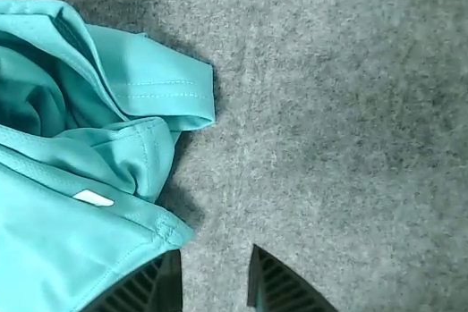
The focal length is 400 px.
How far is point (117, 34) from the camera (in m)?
0.20
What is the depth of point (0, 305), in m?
0.24
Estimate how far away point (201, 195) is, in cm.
23.0
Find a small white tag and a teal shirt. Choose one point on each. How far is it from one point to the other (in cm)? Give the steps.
Small white tag: pixel (86, 196), depth ≈ 18.0 cm
Teal shirt: pixel (46, 107), depth ≈ 19.8 cm
Gap in the image plane ≈ 4.9 cm
Depth gap = 19.8 - 18.0 = 1.8 cm
Total distance = √(gap in the image plane² + depth gap²) = √(4.9² + 1.8²) = 5.2 cm
